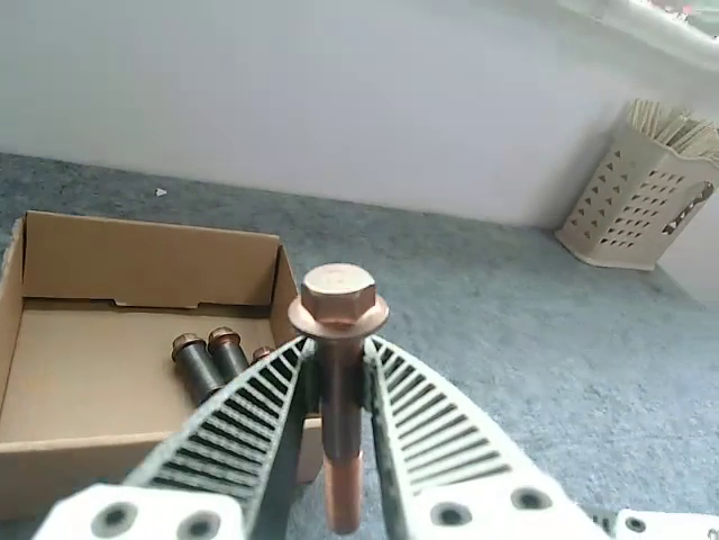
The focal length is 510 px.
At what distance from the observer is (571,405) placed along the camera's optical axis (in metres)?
0.404

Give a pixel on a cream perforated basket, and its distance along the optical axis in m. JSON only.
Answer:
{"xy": [646, 186], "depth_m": 0.590}

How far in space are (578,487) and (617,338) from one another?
228 mm

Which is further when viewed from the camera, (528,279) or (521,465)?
(528,279)

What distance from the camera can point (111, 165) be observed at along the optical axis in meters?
0.450

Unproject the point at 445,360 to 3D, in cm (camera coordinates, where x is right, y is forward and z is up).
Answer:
(6.7, 39.7, -7.1)

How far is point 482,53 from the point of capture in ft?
1.606

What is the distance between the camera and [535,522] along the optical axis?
2.77 inches

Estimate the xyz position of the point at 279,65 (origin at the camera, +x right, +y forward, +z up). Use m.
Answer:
(-0.069, 0.439, 0.176)

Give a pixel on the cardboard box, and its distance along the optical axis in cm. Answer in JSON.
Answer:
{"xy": [67, 259], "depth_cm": 30.2}

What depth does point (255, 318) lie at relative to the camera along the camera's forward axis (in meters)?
0.362

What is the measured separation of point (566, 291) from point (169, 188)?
42.5 cm

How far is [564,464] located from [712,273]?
692 millimetres

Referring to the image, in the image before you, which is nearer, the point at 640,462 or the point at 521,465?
the point at 521,465

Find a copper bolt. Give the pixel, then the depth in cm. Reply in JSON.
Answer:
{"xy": [335, 394], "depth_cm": 12.2}

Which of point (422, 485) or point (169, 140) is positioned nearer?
point (422, 485)

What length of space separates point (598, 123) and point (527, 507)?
0.609m

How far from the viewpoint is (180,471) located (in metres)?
0.085

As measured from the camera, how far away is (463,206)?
60.9cm

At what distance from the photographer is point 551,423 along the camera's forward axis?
1.242ft
